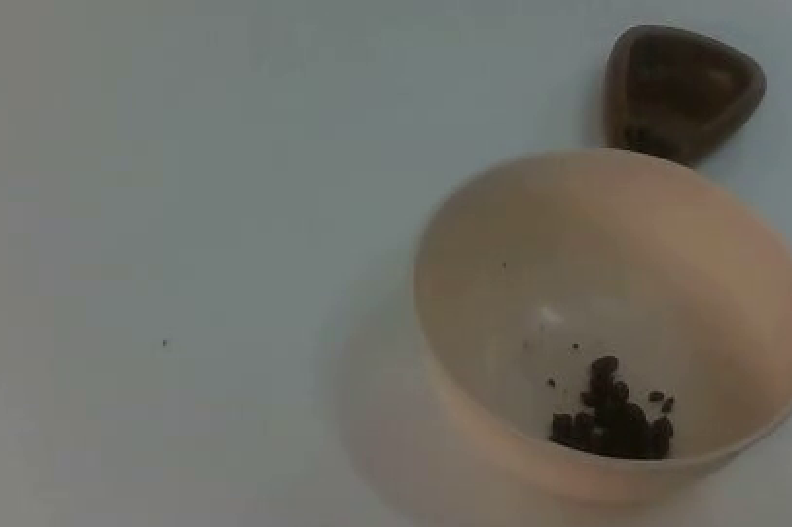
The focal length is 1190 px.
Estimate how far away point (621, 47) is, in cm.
58.1
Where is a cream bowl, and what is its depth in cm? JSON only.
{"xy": [617, 314], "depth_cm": 49.9}
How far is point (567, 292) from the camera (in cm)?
49.7
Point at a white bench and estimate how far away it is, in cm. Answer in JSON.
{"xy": [109, 148], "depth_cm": 55.6}
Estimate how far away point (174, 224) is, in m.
0.527
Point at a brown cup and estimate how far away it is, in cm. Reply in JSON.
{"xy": [687, 90], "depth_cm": 58.3}
